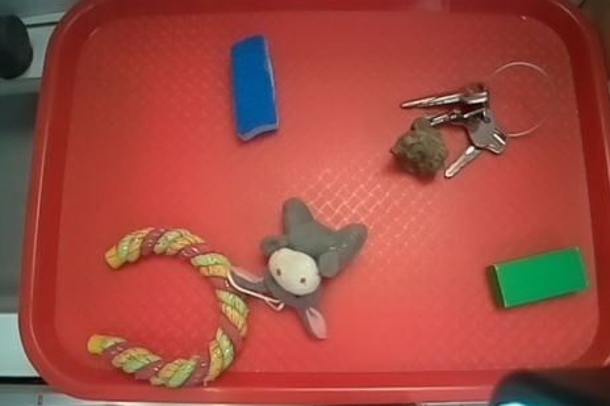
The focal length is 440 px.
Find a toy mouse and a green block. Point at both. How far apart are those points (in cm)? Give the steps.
Toy mouse: pixel (303, 251), depth ≈ 29.0 cm
Green block: pixel (546, 275), depth ≈ 29.9 cm
Gap across the image ≈ 17.0 cm
Depth gap = 29.9 − 29.0 = 0.9 cm
Total distance = √(gap across the image² + depth gap²) = √(17.0² + 0.9²) = 17.0 cm
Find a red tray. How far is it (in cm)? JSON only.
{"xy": [140, 149], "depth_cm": 31.2}
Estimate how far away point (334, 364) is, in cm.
29.7
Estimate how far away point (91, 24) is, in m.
0.32
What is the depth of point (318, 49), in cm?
32.4
